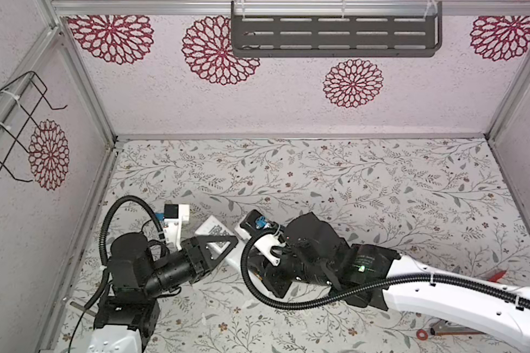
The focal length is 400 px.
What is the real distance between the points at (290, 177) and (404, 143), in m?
0.372
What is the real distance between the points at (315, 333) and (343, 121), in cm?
64.7
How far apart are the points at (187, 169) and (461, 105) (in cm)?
83.0
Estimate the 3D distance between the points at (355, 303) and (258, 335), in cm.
37.7
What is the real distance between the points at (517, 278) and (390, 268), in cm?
57.7
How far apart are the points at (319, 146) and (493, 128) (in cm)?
54.2
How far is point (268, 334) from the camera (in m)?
0.861
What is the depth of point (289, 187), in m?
1.118
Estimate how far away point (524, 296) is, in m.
0.458
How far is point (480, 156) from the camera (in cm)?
119.6
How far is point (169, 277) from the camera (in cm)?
68.2
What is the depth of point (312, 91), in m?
1.168
